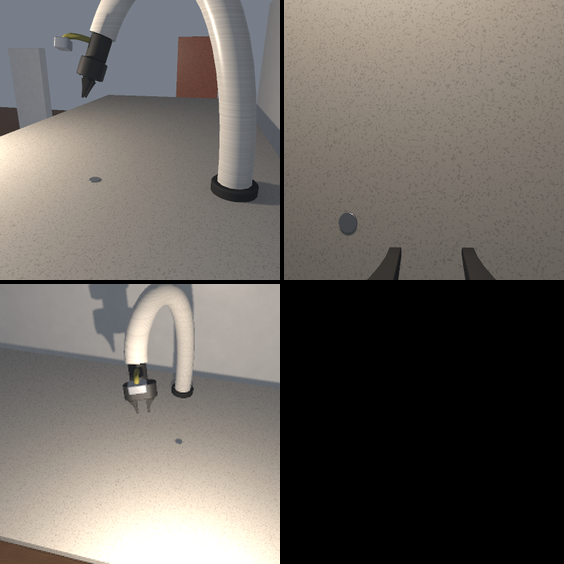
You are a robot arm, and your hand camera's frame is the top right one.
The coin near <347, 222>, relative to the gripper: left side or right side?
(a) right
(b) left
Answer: b
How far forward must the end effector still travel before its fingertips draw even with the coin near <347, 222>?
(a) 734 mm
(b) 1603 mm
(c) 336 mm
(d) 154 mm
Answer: d
